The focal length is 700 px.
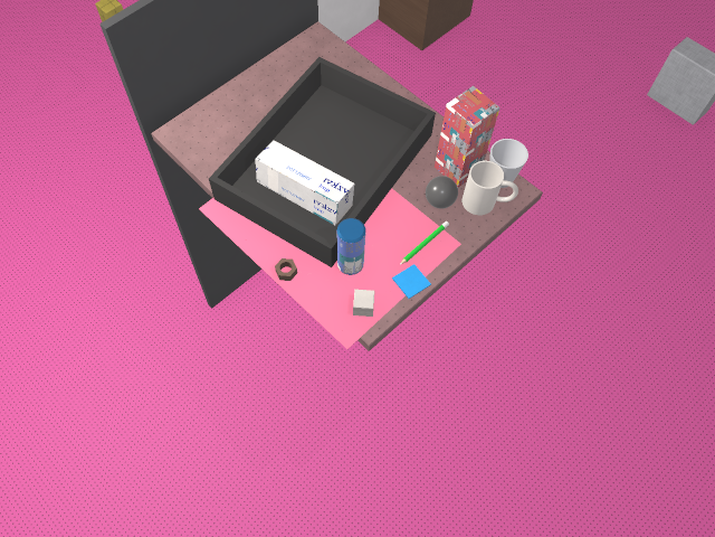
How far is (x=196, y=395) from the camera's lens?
2228mm

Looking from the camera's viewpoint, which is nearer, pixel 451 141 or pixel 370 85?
pixel 451 141

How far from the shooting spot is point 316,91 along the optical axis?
5.300 feet

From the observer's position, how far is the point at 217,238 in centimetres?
209.2

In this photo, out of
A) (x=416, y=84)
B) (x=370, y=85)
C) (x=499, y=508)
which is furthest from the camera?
(x=416, y=84)

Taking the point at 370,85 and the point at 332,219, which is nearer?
the point at 332,219

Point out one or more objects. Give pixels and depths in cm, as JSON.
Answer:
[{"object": "ball", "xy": [441, 191], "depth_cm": 141.7}, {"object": "nut", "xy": [286, 264], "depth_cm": 138.9}, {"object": "mug", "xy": [485, 196], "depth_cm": 140.4}, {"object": "pen", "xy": [425, 242], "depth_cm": 141.9}]

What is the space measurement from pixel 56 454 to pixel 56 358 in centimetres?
32.4

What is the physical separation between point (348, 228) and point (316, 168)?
0.654 ft

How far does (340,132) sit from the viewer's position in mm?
1559

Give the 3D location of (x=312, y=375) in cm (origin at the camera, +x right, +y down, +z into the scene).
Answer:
(-14.8, 34.7, 227.0)

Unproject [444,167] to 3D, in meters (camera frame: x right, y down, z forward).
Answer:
(0.182, -0.214, 1.489)

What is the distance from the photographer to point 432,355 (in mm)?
2314

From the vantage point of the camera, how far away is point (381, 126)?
61.74 inches

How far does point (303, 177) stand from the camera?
1.406 metres

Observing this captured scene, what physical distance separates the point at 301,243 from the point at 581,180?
160.6 centimetres

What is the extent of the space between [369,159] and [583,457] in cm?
122.8

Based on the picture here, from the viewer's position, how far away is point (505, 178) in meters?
1.460
